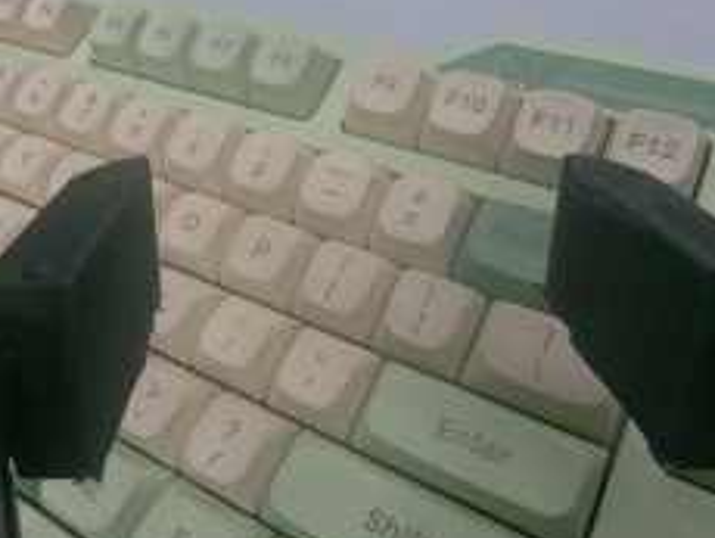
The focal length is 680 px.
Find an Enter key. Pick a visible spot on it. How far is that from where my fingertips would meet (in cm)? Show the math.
Where the fingertips would meet: pixel (360, 247), depth ≈ 11.2 cm
Enter key: pixel (474, 440), depth ≈ 11.5 cm
Forward = object depth - fingertip depth = 11.5 - 11.2 = 0.3 cm
Right of the fingertips ≈ 2.0 cm
Down from the fingertips ≈ 3.3 cm
Distance = √(forward² + right² + down²) = √(0.3² + 2.0² + 3.3²) = 3.9 cm
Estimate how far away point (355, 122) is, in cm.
15.8
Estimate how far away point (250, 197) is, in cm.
15.3
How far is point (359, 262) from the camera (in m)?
0.137
